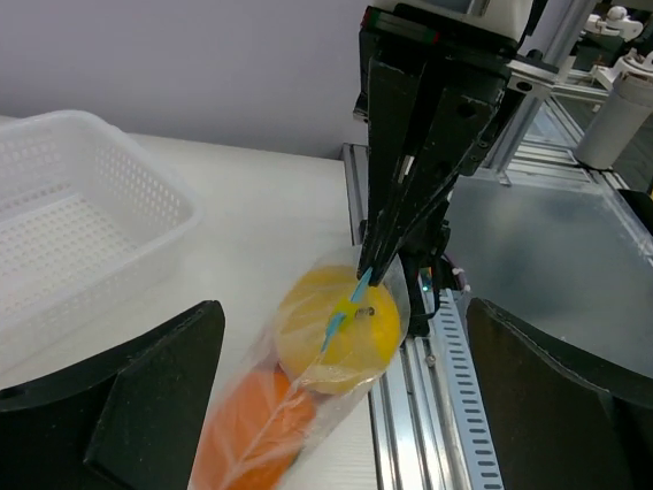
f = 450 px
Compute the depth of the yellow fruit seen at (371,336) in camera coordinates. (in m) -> about 0.253 m
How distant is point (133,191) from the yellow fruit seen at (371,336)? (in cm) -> about 40.9 cm
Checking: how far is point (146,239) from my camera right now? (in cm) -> about 55.8 cm
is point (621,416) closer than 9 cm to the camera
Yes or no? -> yes
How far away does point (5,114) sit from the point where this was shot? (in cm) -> about 74.5 cm
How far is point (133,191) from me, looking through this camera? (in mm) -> about 548 mm
